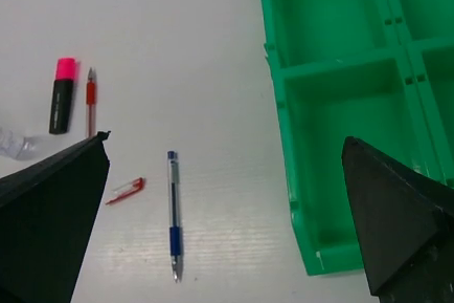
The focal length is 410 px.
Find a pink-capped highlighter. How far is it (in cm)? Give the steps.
Position in the image: (66, 68)
Edges: (58, 133), (67, 58)
Size in pixels = sqrt((67 - 58)^2 + (133 - 58)^2) = 76 px
Actual size ≈ 10.4 cm
Depth = focal length * actual size / size in pixels = 410 * 10.4 / 76 = 56.1 cm
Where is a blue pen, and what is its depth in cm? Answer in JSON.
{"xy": [173, 166], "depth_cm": 46.6}
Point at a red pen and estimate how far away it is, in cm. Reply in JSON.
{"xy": [91, 96], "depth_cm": 53.2}
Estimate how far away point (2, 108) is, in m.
0.570
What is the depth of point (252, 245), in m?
0.411
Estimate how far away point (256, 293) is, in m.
0.393
